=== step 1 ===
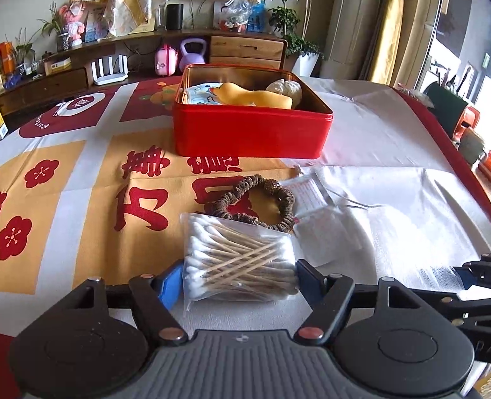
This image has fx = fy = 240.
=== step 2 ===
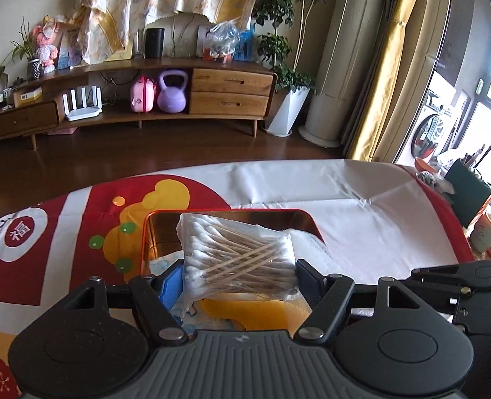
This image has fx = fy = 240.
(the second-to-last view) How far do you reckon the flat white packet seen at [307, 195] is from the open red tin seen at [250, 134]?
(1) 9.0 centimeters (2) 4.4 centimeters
1
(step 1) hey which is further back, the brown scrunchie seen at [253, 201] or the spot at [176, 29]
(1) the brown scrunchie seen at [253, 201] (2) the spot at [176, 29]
2
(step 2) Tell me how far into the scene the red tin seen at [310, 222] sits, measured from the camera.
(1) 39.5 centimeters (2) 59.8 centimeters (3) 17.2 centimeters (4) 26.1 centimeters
4
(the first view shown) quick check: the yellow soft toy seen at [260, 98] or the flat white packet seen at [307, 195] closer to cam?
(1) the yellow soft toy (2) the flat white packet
2
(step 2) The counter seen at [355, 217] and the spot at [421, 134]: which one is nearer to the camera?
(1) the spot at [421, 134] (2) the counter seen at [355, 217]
2
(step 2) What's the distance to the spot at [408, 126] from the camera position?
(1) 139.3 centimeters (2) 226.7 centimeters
1
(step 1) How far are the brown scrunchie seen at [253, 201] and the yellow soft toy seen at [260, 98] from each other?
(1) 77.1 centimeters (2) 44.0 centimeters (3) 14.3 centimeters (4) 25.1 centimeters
3
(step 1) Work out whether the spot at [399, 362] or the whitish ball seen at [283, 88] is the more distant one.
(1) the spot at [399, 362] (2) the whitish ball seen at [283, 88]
2
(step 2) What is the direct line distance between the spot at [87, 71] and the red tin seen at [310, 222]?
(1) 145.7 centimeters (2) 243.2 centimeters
1
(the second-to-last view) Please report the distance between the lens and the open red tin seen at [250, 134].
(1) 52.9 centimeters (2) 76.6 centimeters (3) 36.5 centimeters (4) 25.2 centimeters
4
